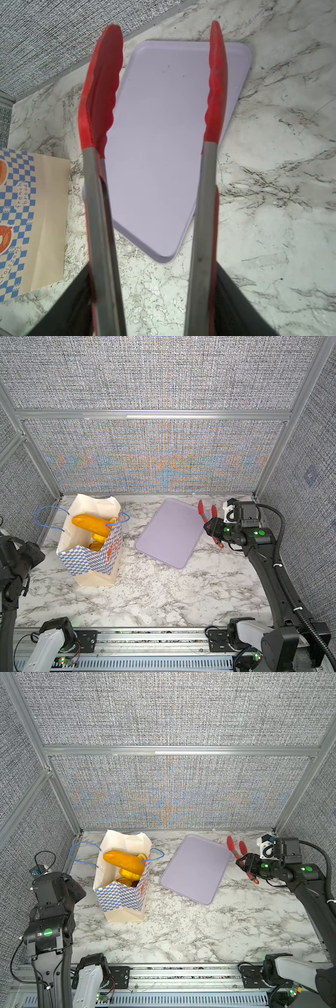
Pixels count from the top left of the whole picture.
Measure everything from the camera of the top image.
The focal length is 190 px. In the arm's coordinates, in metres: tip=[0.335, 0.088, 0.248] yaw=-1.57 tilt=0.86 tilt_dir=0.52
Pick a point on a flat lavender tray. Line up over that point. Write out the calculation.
Flat lavender tray: at (160, 145)
Going straight down, the gripper lands at: (151, 269)
Offset right in the picture: about -0.109 m (as if seen from straight overhead; perspective puts the point's pixel right of the landing spot)
Offset up in the picture: about 0.146 m
Picture right, in the arm's axes = (cos(yaw), sin(yaw)) = (cos(-1.57), sin(-1.57)) = (0.001, -1.000)
Picture up, in the arm's axes = (-sin(yaw), cos(yaw)) = (1.000, 0.001)
Move = offset right * picture right + offset up * picture up = -0.109 * (0.001, -1.000) + 0.146 * (1.000, 0.001) = (0.146, 0.109) m
Goal = tip + move = (0.335, 0.088) + (0.146, 0.109) = (0.481, 0.197) m
Distance to move = sqrt(0.146^2 + 0.109^2) = 0.182 m
Lined up already (within 0.02 m)? 0.182 >= 0.02, so no
